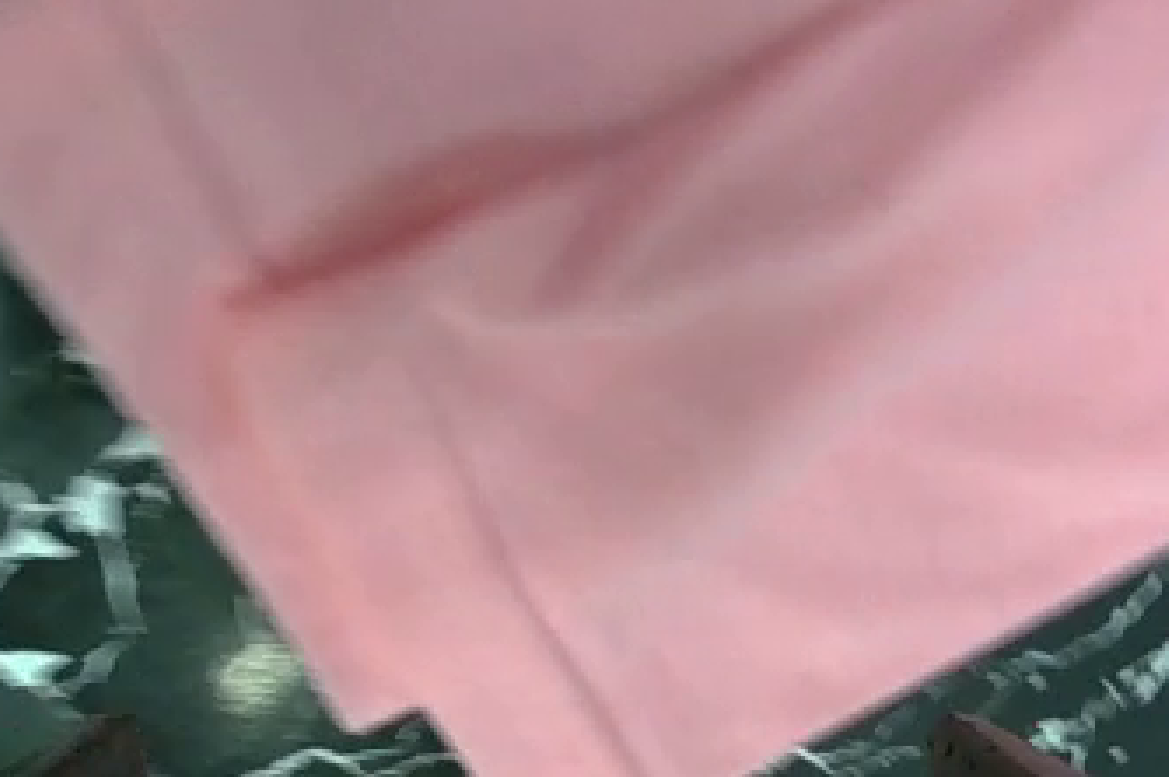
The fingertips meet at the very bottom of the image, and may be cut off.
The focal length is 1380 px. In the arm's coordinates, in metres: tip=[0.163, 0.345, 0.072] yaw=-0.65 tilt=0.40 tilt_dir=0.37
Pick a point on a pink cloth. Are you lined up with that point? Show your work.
Pink cloth: at (694, 211)
Where the gripper would land: (446, 518)
Gap right in the image ~ 0.033 m
Gap up in the image ~ 0.043 m
Image right, in the arm's axes = (cos(yaw), sin(yaw)) = (cos(-0.65), sin(-0.65)) = (0.796, -0.605)
Image up, in the arm's axes = (-sin(yaw), cos(yaw)) = (0.605, 0.796)
Move = gap right * image right + gap up * image up = 0.033 * (0.796, -0.605) + 0.043 * (0.605, 0.796) = (0.052, 0.014) m
Target = tip + move = (0.163, 0.345) + (0.052, 0.014) = (0.215, 0.359) m
Distance to move = sqrt(0.052**2 + 0.014**2) = 0.054 m
Lined up (within 0.02 m)? 0.054 >= 0.02, so no
